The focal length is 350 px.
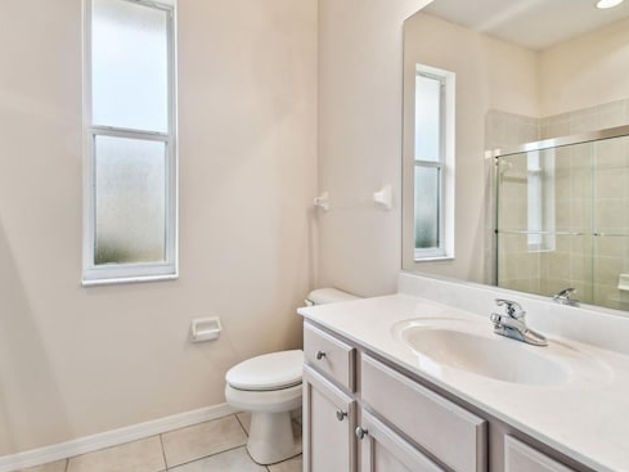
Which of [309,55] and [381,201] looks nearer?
[381,201]

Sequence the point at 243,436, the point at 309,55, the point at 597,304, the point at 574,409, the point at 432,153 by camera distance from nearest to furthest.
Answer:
the point at 574,409
the point at 597,304
the point at 432,153
the point at 243,436
the point at 309,55

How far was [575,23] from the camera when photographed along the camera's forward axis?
1068 mm

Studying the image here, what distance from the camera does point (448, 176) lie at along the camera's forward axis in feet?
4.96

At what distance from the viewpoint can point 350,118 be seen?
2.05 metres

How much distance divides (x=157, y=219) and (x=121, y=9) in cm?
118

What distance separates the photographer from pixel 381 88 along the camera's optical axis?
1.81 metres

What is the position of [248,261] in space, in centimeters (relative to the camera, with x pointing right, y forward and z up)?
(-41, 218, -16)

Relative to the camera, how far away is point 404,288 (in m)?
1.70

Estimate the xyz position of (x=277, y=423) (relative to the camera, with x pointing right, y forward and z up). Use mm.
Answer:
(-186, 1777, -935)

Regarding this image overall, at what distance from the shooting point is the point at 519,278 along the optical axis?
126 centimetres

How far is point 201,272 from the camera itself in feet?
6.71

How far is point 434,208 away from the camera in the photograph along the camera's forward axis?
157cm

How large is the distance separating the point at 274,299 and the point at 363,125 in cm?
121

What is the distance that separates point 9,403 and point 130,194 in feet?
3.70

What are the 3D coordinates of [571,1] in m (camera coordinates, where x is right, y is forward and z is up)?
(0.81, 1.08, 0.74)

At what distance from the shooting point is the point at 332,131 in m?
2.21

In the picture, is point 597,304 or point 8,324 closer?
point 597,304

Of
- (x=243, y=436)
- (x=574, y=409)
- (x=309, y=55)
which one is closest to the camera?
(x=574, y=409)

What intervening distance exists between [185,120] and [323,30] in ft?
3.63

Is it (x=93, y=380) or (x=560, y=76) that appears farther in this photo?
(x=93, y=380)

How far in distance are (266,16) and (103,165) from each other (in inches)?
53.1

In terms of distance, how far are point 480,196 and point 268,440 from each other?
1505 mm
